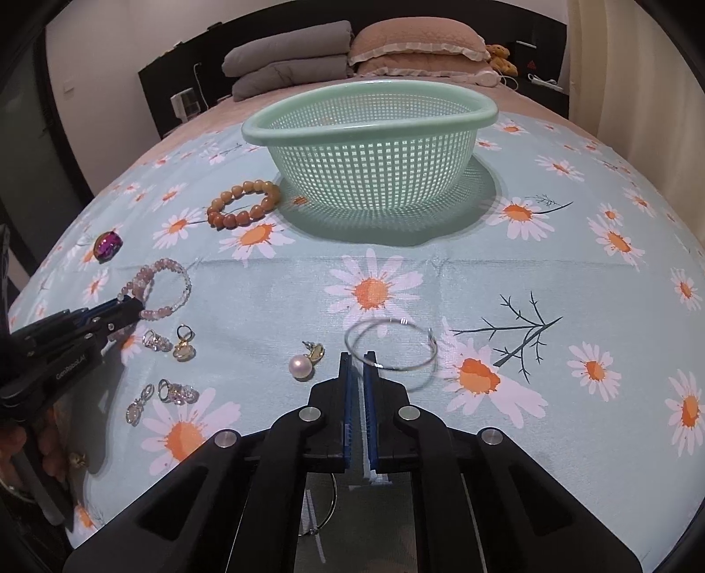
Measured in 3D, the distance from point column 199, row 263 to point column 158, row 404 is 109 millimetres.
Measured in 3D, the distance from point column 466, row 265 to point column 213, row 201 is 228 millimetres.
Measured in 3D, the distance from point column 158, row 345 to point column 286, row 71 is 1335 millimetres.
The camera's distance to point column 523, row 130 is greater than its distance to point column 158, row 404 by 201 millimetres.
Between point column 158, row 345 and point column 199, row 263, the object deeper in the scene is point column 199, row 263.
For point column 213, row 201 versus point column 286, row 71, closer to the camera is point column 213, row 201.
The camera is separated from point column 466, row 265 by 153 millimetres.
